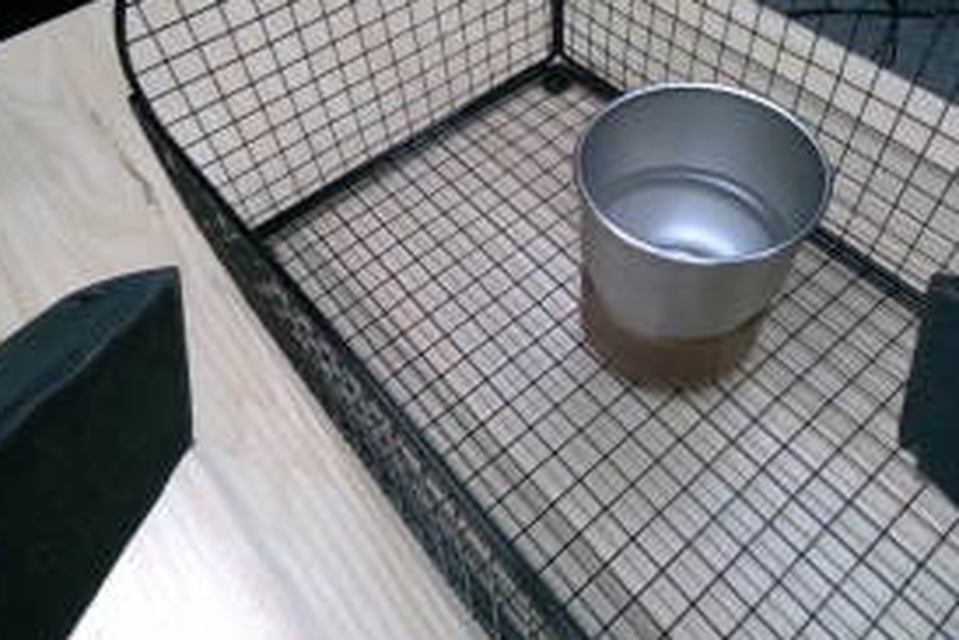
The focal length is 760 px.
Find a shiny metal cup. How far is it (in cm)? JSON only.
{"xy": [701, 169], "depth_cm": 28.6}
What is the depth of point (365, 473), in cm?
28.0
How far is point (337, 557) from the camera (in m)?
0.261
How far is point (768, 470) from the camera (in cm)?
26.4
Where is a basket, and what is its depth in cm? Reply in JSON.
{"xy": [393, 232], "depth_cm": 34.8}
